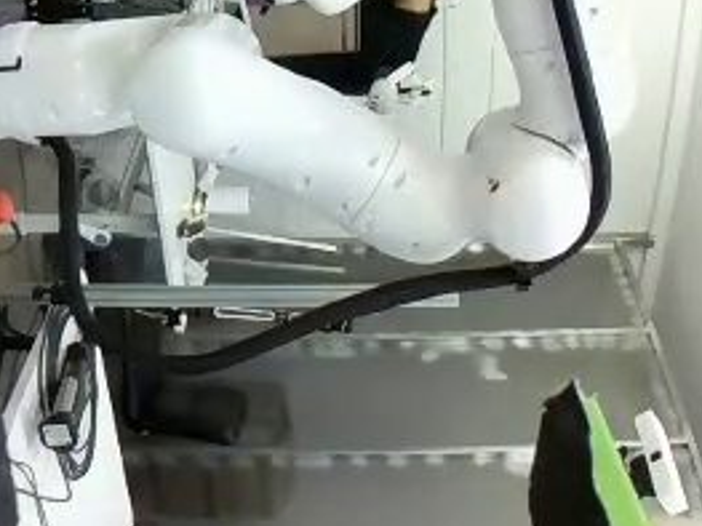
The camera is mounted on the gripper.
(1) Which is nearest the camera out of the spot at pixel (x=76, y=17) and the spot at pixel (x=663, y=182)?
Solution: The spot at pixel (x=76, y=17).
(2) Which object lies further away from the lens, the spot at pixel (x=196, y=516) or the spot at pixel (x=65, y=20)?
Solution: The spot at pixel (x=196, y=516).
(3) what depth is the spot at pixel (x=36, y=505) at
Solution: About 1.1 meters.
